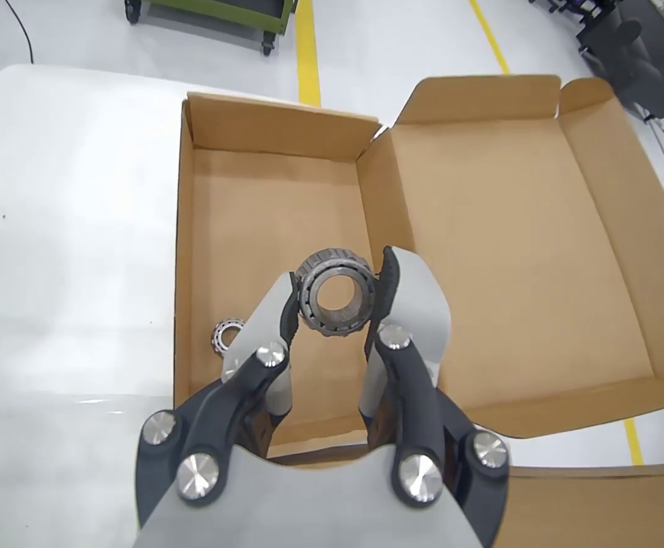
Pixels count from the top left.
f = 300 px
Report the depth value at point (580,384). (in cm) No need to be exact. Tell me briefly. Around 26 centimetres.
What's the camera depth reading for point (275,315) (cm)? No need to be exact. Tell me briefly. Somewhere near 10 centimetres.
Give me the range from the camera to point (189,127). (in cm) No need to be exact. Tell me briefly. Estimated at 29 centimetres.
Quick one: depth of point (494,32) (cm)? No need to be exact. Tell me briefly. I'd estimate 199 centimetres.
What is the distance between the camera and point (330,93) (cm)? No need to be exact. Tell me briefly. About 127 centimetres.
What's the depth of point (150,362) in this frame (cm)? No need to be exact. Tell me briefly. Roughly 25 centimetres from the viewpoint.
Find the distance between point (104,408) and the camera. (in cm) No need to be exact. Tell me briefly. Maybe 23 centimetres.
